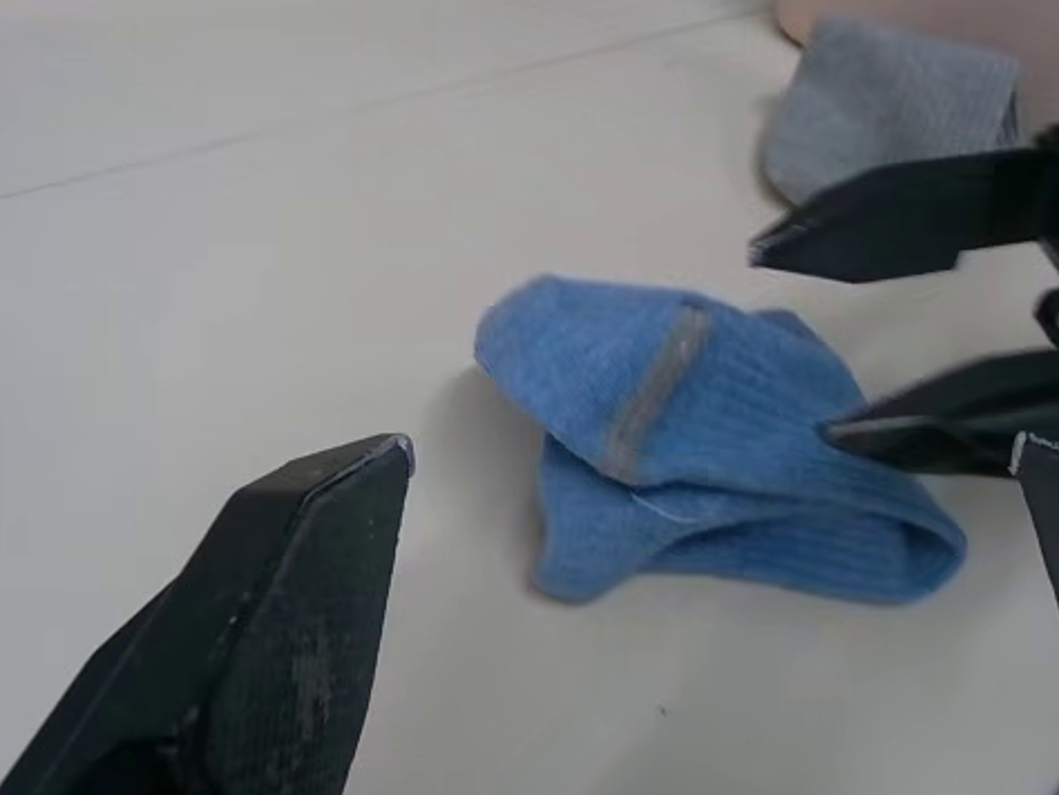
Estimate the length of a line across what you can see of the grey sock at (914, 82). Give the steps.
Real size ~ 9.2 cm
Edges: (773, 120), (1006, 58)
Size in pixels = sqrt((1006 - 773)**2 + (120 - 58)**2) = 241 px
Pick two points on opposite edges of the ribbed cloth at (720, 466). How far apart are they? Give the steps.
Real size ~ 6.0 cm
Edges: (720, 304), (720, 575)
Size in pixels = 575 - 304 = 271 px
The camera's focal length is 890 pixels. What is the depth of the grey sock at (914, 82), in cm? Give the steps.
Distance from the camera = focal length * real size / size in pixels = 890 * 9.2 / 241 = 34.0 cm
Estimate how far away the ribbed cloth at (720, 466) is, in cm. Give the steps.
Distance from the camera = focal length * real size / size in pixels = 890 * 6.0 / 271 = 19.7 cm
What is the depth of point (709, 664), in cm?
18.0
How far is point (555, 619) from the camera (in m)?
0.179
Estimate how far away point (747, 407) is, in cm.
19.4
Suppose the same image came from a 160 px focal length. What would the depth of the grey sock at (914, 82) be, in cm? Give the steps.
Distance from the camera = focal length * real size / size in pixels = 160 * 9.2 / 241 = 6.1 cm
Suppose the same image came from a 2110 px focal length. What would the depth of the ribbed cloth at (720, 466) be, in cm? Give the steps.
Distance from the camera = focal length * real size / size in pixels = 2110 * 6.0 / 271 = 46.7 cm
